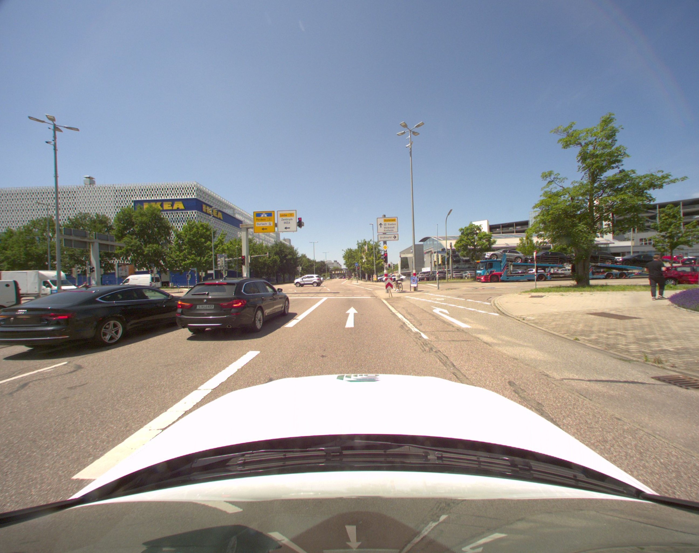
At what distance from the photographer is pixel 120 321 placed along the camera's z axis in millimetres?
6380

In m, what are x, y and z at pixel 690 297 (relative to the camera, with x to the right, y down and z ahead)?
(11.19, 0.75, 8.71)

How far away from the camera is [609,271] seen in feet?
106

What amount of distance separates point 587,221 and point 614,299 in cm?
872

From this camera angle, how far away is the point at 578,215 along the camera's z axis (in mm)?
18897

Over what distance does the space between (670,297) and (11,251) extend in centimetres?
9522

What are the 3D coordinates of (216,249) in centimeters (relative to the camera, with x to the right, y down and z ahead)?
(-3074, -566, 5822)

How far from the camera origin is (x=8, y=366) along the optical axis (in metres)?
4.78

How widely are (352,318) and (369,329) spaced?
194 centimetres

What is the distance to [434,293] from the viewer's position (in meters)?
19.4

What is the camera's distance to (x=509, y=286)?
25763 mm

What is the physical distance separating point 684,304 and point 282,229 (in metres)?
21.7

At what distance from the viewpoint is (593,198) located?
1798cm

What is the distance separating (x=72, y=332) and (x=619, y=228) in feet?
85.8

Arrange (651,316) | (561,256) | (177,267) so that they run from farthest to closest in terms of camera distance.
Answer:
(177,267) → (561,256) → (651,316)

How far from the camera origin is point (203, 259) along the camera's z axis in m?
56.1

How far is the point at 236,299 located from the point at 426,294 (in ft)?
49.4

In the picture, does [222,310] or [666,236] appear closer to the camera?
[222,310]

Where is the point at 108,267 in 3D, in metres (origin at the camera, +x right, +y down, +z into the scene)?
(-57.51, -1.59, 61.19)

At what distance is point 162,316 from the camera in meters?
5.94

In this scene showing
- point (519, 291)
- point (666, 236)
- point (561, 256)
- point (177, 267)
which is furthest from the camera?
point (177, 267)

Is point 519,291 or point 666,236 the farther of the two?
point 666,236

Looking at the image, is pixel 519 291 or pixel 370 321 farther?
pixel 519 291
